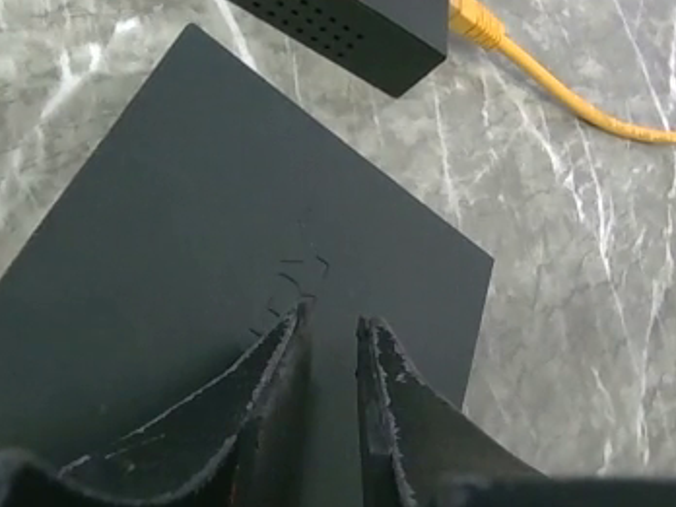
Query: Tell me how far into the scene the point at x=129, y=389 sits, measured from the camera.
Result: approximately 131 mm
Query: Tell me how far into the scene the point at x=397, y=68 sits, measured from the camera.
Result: approximately 235 mm
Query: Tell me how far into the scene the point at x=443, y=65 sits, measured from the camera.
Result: approximately 271 mm
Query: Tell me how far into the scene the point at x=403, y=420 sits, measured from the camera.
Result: approximately 92 mm
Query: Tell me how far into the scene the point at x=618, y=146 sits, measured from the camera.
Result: approximately 325 mm
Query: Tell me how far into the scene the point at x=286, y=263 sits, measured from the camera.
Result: approximately 160 mm
